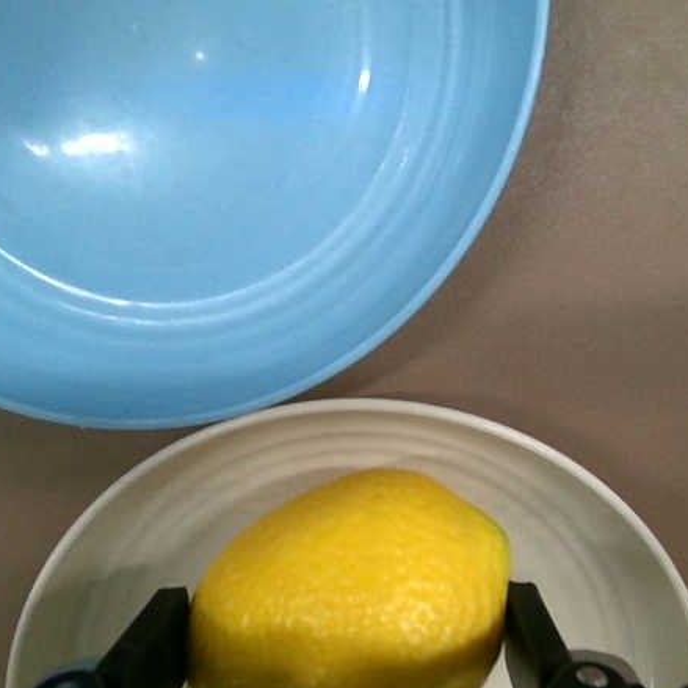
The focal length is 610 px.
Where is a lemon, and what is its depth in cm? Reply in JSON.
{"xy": [347, 618], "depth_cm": 12.6}
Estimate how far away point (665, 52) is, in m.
0.157
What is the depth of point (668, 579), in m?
0.160
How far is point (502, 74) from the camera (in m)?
0.141
